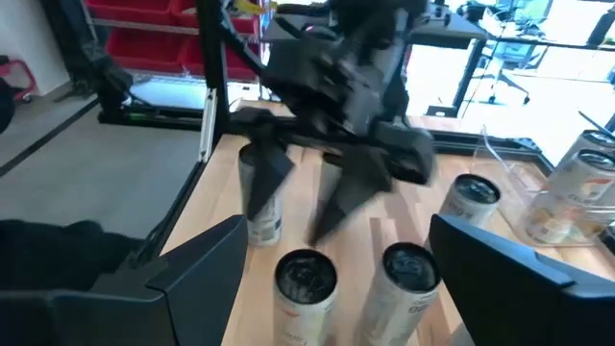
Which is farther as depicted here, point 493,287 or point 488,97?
point 488,97

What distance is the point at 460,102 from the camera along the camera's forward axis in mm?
2615

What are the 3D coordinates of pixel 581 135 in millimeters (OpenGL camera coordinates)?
(438, 60, -503)

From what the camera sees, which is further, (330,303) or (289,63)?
(330,303)

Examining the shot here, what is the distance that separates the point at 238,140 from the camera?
0.70 meters

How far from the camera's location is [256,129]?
280 millimetres

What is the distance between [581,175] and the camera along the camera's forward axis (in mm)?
440

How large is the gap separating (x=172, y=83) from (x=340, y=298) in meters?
2.79

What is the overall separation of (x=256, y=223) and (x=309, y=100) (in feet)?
0.80

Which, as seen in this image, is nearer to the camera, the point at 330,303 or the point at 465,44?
the point at 330,303

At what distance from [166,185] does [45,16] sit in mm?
1851

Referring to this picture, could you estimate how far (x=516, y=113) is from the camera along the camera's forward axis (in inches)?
113.17

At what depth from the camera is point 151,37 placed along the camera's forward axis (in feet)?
7.68

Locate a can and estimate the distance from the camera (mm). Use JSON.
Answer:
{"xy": [412, 269], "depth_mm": 280}

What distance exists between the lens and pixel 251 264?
45.0 cm

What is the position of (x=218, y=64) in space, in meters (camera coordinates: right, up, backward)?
(-0.186, 0.213, -0.614)

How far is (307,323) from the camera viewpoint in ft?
0.84
